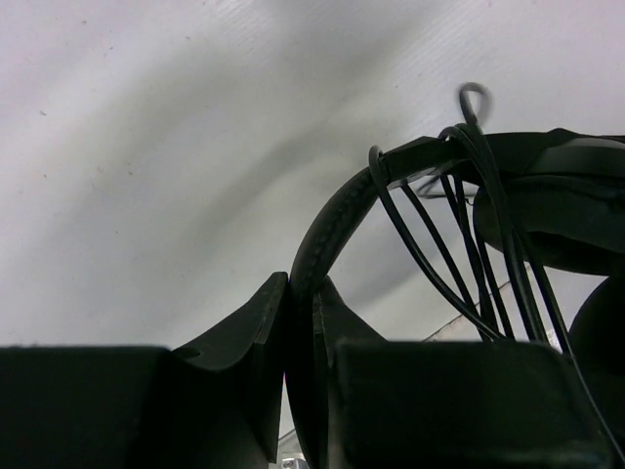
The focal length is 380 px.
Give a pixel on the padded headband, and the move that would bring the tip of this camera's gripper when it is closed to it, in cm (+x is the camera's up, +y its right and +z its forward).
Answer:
(337, 210), offset (2.4, 1.4, -2.4)

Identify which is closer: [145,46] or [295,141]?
[145,46]

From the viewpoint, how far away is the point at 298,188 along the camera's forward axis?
283 millimetres

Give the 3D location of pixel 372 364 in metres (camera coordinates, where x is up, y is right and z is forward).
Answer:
(-0.011, 0.005, 0.032)

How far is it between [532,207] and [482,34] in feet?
0.598

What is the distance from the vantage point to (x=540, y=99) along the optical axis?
0.293 metres

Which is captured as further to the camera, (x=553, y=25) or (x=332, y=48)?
(x=553, y=25)

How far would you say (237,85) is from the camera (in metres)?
0.246

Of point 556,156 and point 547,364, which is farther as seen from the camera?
point 556,156

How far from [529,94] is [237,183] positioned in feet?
0.763

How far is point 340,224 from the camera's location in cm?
12.4

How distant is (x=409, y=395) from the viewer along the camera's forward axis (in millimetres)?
30

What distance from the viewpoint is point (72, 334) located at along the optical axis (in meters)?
0.294

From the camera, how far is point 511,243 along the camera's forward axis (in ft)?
0.455

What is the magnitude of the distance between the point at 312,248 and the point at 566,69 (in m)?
0.287

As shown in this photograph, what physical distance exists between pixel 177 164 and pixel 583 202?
0.754 ft

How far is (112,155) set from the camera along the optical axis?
248 mm

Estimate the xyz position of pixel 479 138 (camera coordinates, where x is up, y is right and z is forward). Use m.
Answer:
(0.035, 0.060, 0.136)
